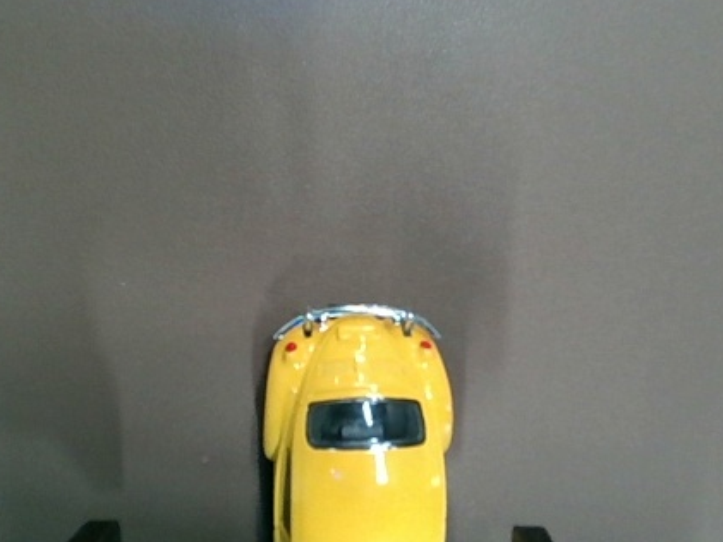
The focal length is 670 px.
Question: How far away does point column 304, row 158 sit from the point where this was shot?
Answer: 16.7 centimetres

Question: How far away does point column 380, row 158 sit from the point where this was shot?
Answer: 16.9 centimetres

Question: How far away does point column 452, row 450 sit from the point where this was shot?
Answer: 17.8 centimetres

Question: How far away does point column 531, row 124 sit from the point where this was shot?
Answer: 17.3 centimetres

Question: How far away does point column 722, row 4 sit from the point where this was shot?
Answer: 17.6 centimetres

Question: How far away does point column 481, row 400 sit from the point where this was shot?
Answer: 17.8 centimetres

